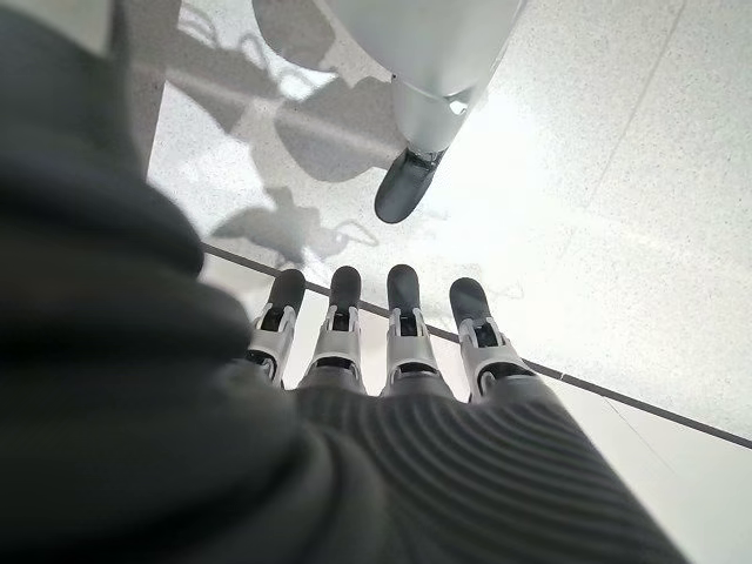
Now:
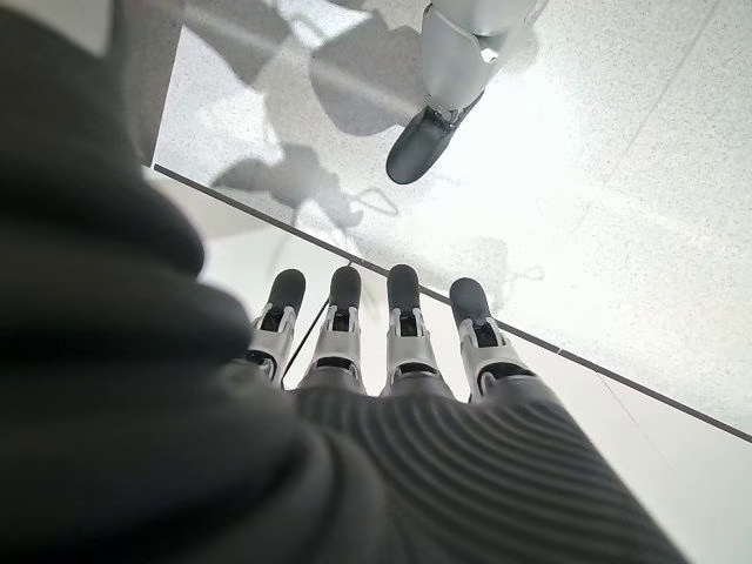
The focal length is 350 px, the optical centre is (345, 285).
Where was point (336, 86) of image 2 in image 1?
[319, 135]
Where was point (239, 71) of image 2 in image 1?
[223, 125]
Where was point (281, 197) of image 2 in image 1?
[270, 243]
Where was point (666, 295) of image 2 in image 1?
[658, 311]
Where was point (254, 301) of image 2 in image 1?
hidden
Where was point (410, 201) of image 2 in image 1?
[400, 238]
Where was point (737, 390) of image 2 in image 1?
[739, 398]
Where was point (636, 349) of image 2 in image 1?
[636, 367]
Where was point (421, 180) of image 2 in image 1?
[409, 218]
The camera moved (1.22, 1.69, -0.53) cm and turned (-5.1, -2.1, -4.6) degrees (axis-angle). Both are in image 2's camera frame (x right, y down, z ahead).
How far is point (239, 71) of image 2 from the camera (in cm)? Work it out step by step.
Match in image 1: (223, 125)
Lens distortion: small
Corrected for the turn = (223, 125) rotated by (5.1, 2.1, 4.6) degrees = (247, 79)
Parallax in x = 247 - 239 = 8 px, too small to triangulate
Estimated depth ≈ 54.3 cm
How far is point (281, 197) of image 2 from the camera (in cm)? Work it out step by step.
Match in image 1: (270, 243)
Lens distortion: small
Corrected for the turn = (270, 243) rotated by (5.1, 2.1, 4.6) degrees = (287, 206)
Parallax in y = 206 - 197 = 9 px, too small to triangulate
Estimated depth ≈ 59.1 cm
